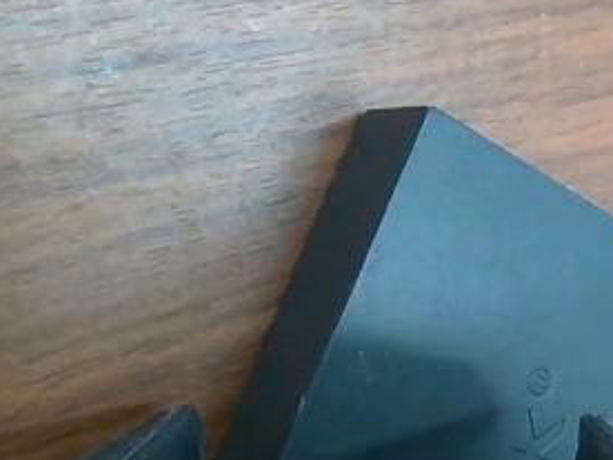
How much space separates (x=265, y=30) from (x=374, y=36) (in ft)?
0.07

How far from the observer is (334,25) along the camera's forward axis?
165mm

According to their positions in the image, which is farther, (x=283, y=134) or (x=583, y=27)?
(x=583, y=27)

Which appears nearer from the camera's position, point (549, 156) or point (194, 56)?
point (194, 56)

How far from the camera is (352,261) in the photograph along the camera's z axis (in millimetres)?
147

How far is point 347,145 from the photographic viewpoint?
168 mm

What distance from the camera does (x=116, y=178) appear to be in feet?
0.50

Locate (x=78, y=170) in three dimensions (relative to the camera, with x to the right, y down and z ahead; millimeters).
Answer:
(-37, -10, 150)

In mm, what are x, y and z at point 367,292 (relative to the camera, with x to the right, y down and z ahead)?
(10, 10, 144)

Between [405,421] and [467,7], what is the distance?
0.08m

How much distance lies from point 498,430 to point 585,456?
2.5 cm

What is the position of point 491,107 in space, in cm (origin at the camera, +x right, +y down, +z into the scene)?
(3.9, -2.6, 17.9)

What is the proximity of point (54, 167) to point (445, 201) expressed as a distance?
0.07 metres

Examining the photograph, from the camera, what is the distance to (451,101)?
17.6cm

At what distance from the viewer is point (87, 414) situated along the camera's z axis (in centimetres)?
15.4

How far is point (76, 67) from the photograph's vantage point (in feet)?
0.49

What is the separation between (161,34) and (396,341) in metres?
0.07

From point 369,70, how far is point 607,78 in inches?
2.35

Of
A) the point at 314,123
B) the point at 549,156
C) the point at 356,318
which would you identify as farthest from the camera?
the point at 549,156

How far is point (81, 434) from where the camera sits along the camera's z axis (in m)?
0.15

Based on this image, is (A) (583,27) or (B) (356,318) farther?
(A) (583,27)

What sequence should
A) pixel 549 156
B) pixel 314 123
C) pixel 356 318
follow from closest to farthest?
pixel 356 318, pixel 314 123, pixel 549 156

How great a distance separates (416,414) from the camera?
0.15 m
